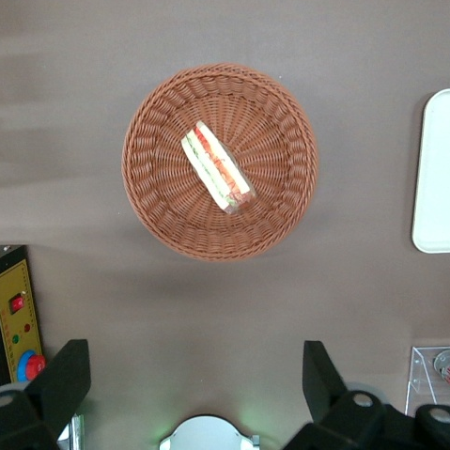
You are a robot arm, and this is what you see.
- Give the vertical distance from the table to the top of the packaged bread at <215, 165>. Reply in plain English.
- The top of the packaged bread at <215, 165> is 12.8 centimeters above the table.
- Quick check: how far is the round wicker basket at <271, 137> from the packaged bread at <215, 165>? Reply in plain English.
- A straight line from the round wicker basket at <271, 137> to the packaged bread at <215, 165> would be 12.4 centimeters long.
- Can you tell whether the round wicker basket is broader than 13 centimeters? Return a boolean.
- True
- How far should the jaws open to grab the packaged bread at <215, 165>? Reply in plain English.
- The packaged bread at <215, 165> measures 5.5 centimeters across.
